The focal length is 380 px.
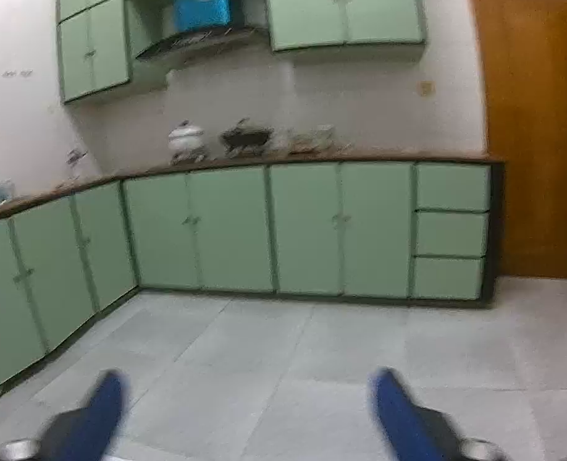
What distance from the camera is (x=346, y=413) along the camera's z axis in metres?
1.19

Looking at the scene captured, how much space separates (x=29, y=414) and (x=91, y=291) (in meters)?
0.85

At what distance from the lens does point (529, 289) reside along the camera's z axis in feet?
6.51

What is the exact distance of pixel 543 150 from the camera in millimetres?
1962

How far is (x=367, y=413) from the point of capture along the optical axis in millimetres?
1178

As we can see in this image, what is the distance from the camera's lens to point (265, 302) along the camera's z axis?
6.894 feet

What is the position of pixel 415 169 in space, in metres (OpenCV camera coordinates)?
(0.635, -0.305, 1.729)

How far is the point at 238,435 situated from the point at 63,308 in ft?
3.79

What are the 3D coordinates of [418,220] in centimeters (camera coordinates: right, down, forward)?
(66.6, -6.2, 179.0)

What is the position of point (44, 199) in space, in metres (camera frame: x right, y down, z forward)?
(-1.153, -0.182, 1.577)

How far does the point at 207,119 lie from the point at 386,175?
1336 mm

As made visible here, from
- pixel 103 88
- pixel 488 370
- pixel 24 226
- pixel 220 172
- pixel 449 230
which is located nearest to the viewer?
pixel 488 370

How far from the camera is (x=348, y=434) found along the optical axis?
1.08 meters

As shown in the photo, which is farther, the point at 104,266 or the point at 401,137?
the point at 401,137

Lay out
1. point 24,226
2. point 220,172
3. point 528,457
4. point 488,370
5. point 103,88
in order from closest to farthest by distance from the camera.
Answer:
point 528,457
point 488,370
point 24,226
point 220,172
point 103,88

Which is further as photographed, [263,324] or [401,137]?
[401,137]

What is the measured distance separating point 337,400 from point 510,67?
2.15 metres

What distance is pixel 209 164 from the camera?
6.643 ft

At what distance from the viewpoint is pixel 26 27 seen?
1.86 meters

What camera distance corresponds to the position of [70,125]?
237.5 cm

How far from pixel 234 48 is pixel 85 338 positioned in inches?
77.12

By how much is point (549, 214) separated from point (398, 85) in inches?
50.25

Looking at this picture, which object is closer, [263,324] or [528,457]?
[528,457]
